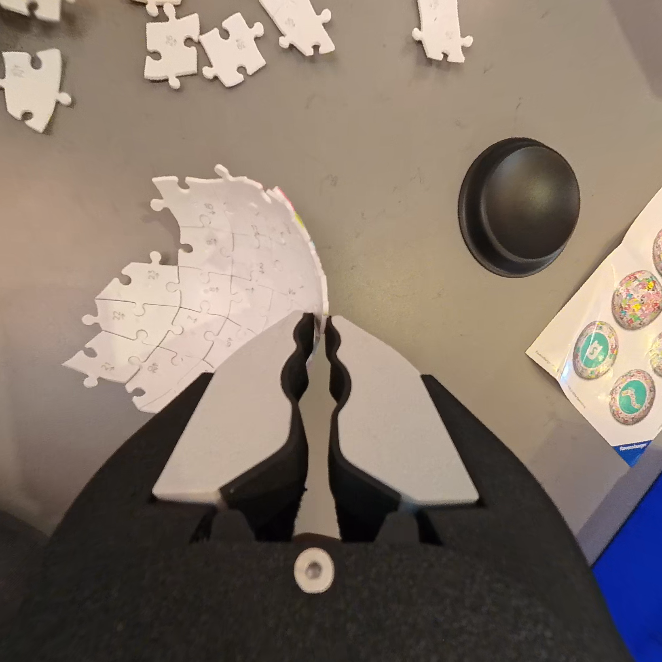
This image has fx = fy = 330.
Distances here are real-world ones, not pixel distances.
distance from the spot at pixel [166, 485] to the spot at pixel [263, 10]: 24.3 centimeters
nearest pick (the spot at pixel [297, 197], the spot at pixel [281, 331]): the spot at pixel [281, 331]
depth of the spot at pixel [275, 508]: 7.2 centimeters
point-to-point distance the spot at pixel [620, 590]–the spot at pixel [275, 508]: 33.3 centimeters
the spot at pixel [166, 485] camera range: 6.2 centimeters
